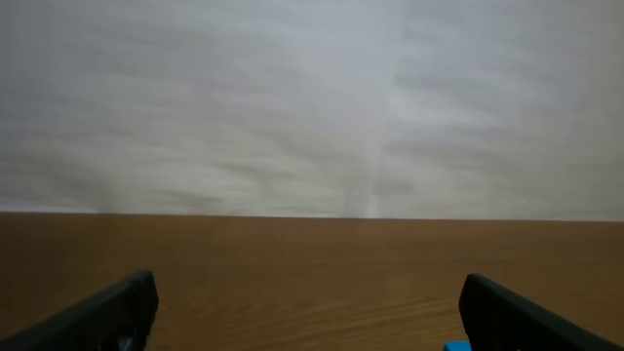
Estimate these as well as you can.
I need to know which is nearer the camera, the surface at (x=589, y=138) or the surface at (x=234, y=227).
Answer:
the surface at (x=234, y=227)
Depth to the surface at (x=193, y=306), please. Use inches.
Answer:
16.2 in
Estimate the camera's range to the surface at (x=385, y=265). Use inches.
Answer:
21.3 in
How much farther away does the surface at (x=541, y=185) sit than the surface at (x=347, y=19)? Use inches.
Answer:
7.3 in
